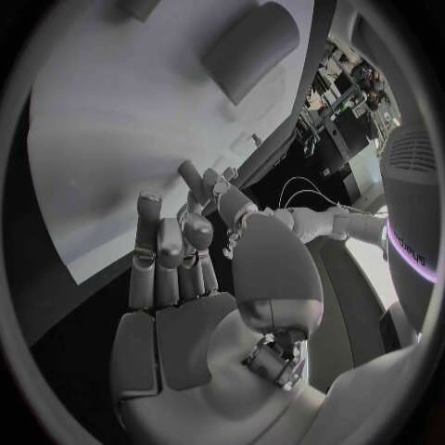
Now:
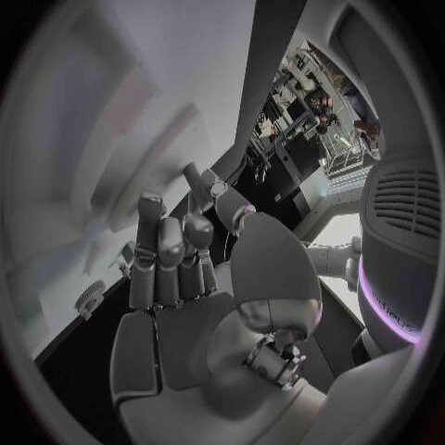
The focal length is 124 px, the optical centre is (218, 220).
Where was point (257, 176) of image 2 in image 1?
[306, 149]
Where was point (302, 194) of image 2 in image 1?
[353, 175]
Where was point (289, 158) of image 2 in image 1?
[338, 133]
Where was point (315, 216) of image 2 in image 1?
[365, 202]
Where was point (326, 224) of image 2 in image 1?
[378, 210]
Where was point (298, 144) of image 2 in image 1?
[346, 118]
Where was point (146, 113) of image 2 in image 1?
[269, 96]
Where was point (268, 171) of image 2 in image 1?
[317, 143]
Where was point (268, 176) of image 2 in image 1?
[317, 149]
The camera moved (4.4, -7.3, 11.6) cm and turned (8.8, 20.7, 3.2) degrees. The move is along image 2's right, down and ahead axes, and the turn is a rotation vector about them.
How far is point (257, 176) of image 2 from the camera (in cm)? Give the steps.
In image 1: (306, 149)
Lens distortion: too large to triangulate
Depth ~ 117.5 cm
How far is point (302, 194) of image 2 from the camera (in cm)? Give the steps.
In image 1: (353, 175)
Lens distortion: too large to triangulate
Depth ~ 309.8 cm
